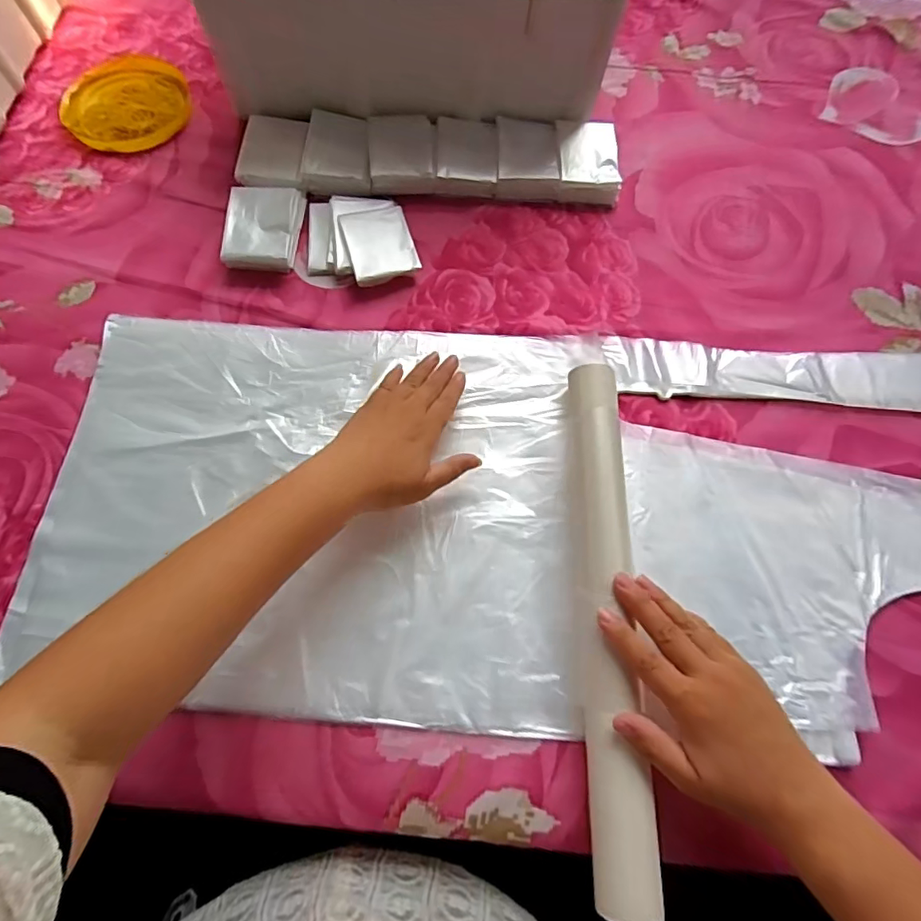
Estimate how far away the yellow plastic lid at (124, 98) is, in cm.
58.2
